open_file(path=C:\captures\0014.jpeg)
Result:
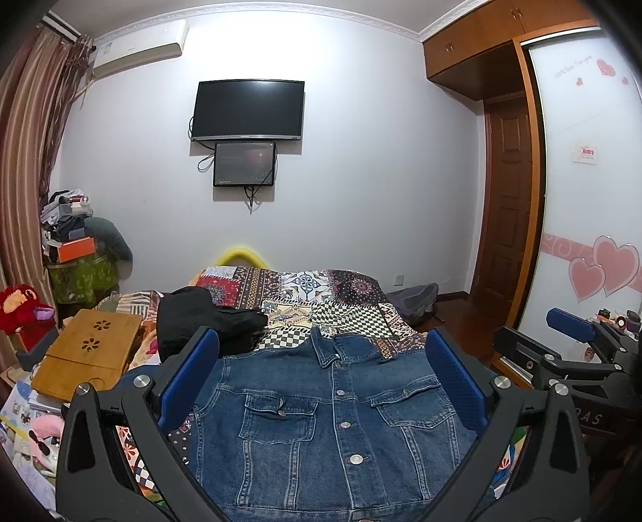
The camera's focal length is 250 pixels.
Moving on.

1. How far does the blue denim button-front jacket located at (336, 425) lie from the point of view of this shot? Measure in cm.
32.6
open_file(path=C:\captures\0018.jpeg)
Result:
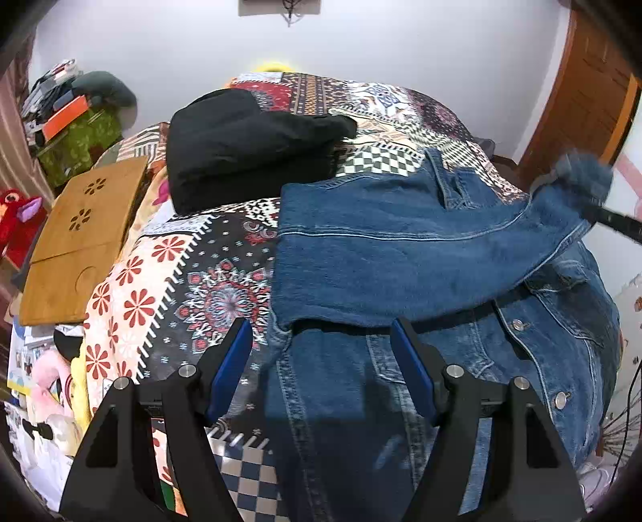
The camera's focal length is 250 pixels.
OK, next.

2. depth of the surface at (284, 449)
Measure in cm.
13.4
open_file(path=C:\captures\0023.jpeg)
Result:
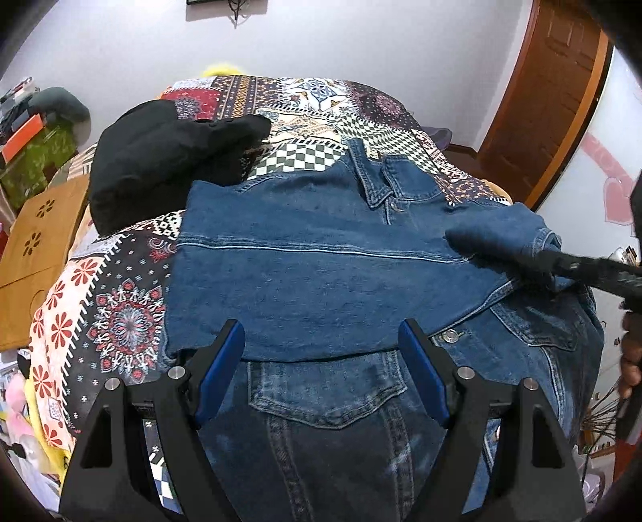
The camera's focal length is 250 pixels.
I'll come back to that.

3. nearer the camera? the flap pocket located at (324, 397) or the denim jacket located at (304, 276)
flap pocket
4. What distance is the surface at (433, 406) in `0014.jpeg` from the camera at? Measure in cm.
31.0
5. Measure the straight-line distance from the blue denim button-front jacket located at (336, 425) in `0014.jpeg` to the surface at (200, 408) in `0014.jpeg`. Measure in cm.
23.4
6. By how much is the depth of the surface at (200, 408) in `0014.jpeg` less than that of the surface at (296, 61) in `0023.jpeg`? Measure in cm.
67.6
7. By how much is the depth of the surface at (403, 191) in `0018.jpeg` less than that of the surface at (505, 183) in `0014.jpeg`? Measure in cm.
126.9
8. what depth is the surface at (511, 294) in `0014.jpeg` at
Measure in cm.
158.9
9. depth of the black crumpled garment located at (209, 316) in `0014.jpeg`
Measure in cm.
52.6
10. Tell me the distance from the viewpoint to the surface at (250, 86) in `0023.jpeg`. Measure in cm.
52.1
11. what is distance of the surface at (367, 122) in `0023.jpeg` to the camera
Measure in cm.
55.3
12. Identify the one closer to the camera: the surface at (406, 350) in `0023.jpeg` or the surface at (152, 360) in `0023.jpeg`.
surface at (406, 350) in `0023.jpeg`
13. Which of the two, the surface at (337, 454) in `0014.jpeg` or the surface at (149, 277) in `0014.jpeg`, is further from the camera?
surface at (149, 277) in `0014.jpeg`
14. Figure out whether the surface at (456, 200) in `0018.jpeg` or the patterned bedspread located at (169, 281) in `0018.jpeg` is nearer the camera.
patterned bedspread located at (169, 281) in `0018.jpeg`
